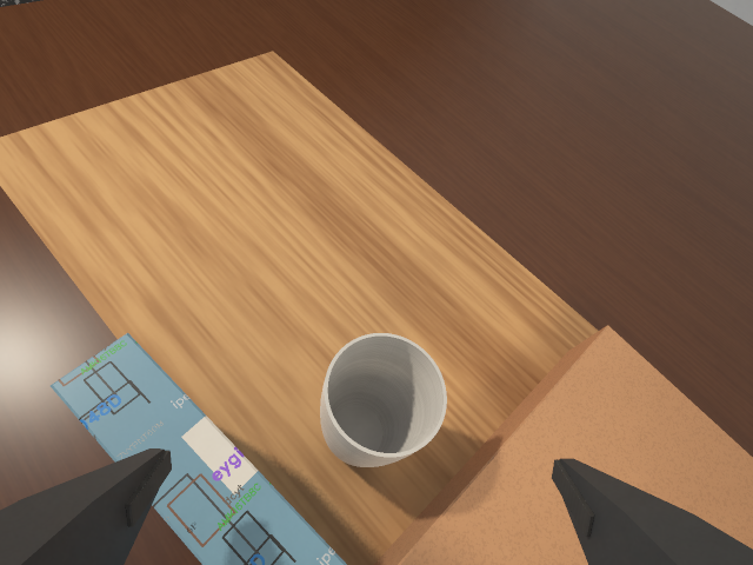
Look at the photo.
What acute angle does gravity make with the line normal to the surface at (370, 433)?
0°
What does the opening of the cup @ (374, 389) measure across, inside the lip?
4.7 cm
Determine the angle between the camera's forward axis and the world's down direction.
34°
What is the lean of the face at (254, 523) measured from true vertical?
90°
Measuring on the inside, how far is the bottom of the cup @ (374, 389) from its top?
7.2 cm
